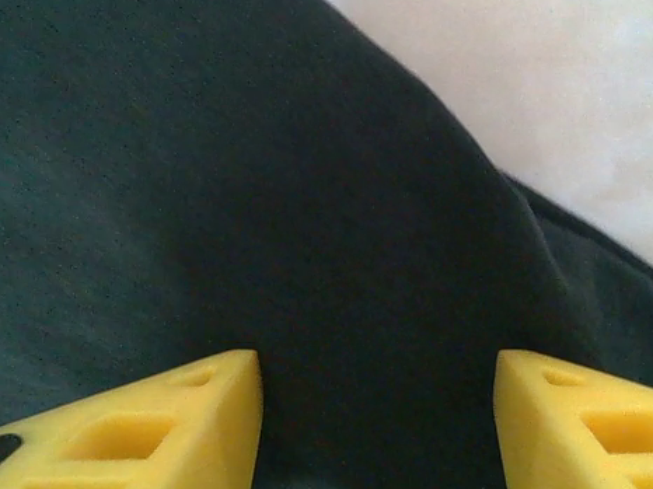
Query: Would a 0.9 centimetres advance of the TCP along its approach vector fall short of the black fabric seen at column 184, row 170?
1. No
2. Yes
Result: 2
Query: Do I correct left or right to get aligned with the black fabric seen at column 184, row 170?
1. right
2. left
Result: 2
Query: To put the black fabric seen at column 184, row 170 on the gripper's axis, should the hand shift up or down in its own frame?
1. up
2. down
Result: 1
